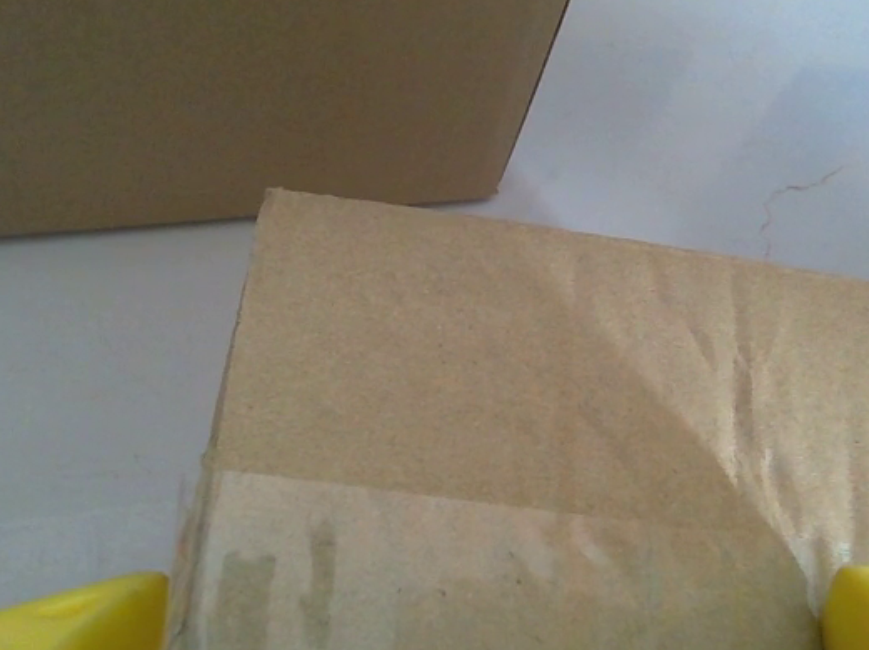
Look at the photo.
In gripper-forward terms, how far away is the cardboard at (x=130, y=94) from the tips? 14.4 cm
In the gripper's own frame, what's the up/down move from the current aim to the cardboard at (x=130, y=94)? 6.0 cm up
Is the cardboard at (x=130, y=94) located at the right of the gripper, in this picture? No
